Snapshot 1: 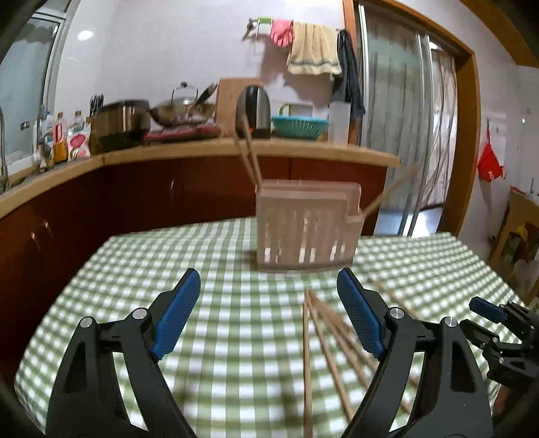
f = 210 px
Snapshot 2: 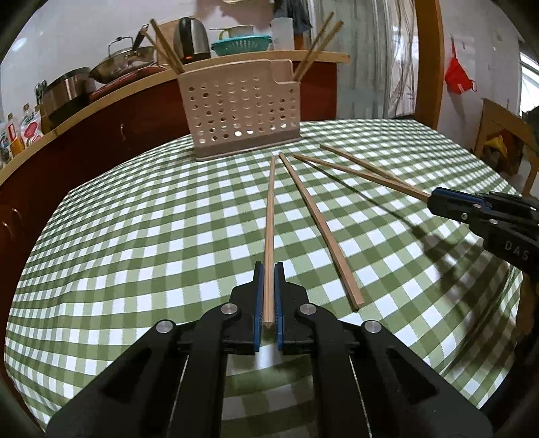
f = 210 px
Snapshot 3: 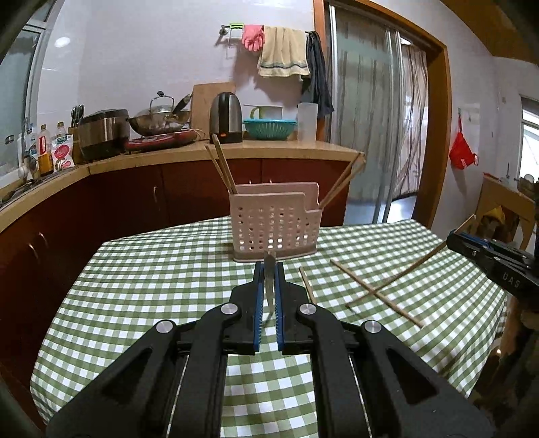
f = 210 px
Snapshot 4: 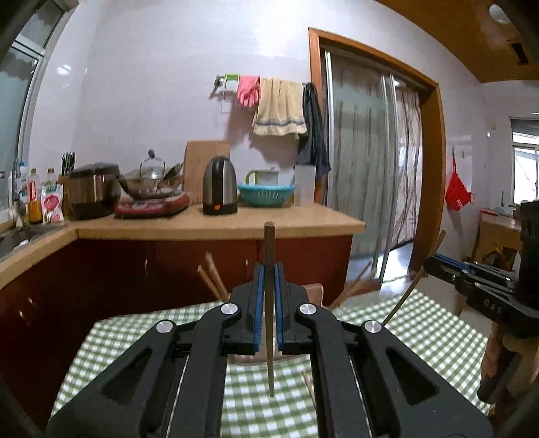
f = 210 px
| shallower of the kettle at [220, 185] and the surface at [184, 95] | the kettle at [220, 185] |
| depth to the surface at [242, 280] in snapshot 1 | 33.5cm |
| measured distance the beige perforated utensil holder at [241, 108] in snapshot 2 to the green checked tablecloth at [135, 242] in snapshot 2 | 23.2cm |
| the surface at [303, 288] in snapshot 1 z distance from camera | 32.1cm |
